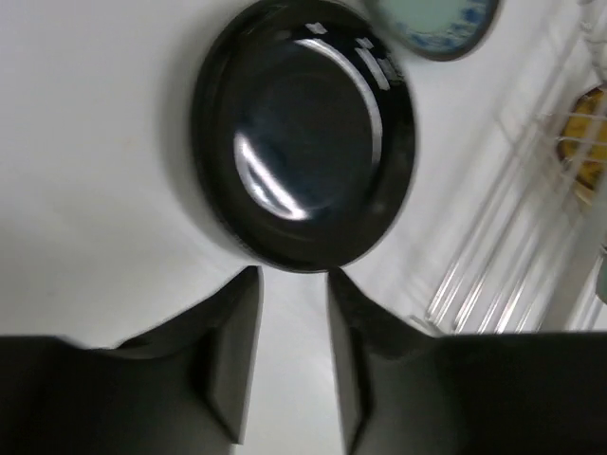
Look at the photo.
### In the picture, is moving to the dish rack at 522,270 from the centre a move away from or towards the right edge?
towards

### If a crop mistakenly cut the part of the blue-patterned plate at 439,28 out of the photo, which half was removed, right or left?
right

### To move the dish rack at 522,270 off the picture by the shortest route, should it be slid right or left?
right

